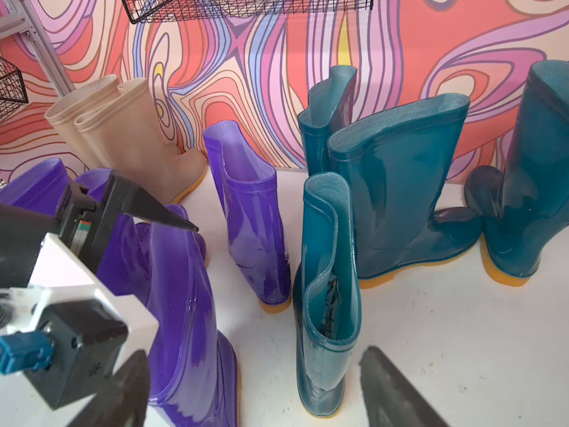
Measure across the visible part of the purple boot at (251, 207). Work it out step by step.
True size ~ 28.8 cm
Endpoints: (232, 121), (275, 311)
Size in pixels = sqrt((275 - 232)**2 + (311 - 121)**2) = 195 px
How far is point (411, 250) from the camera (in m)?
0.489
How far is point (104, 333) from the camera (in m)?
0.138
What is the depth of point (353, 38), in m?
0.581
